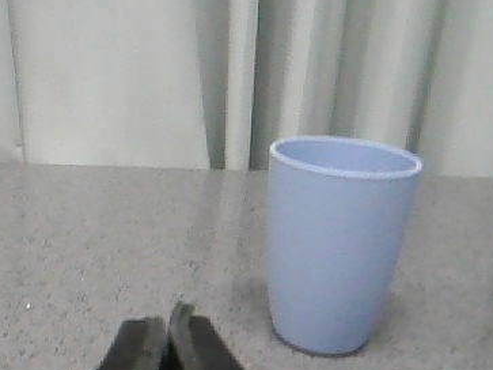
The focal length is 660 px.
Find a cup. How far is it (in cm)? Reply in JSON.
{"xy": [340, 189], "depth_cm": 32.3}
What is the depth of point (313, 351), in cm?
36.8
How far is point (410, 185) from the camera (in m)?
0.330
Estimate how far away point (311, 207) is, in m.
0.333
